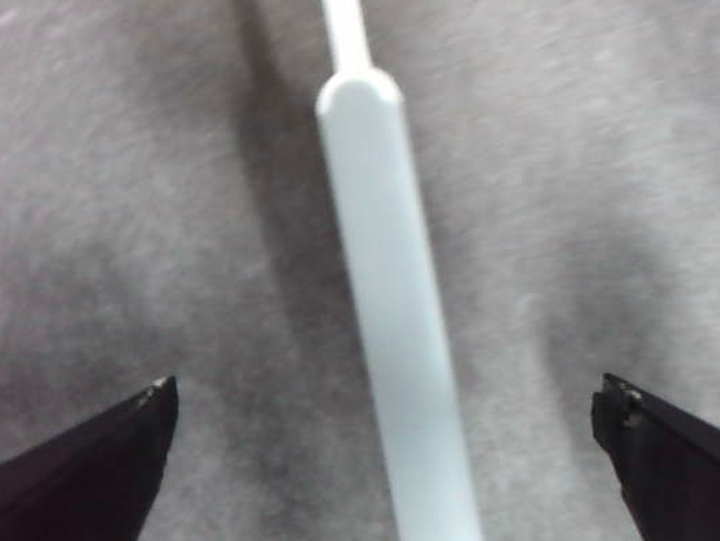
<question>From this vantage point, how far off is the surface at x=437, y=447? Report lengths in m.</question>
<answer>roughly 0.142 m</answer>
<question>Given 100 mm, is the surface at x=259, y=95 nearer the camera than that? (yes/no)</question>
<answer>no</answer>
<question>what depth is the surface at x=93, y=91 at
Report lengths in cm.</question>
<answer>roughly 17.3 cm</answer>
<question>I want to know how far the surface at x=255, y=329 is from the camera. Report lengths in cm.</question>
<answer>roughly 16.1 cm</answer>
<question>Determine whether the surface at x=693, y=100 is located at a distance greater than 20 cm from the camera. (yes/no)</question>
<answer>no</answer>
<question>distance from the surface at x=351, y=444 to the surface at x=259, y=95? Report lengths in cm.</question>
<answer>roughly 9.7 cm</answer>
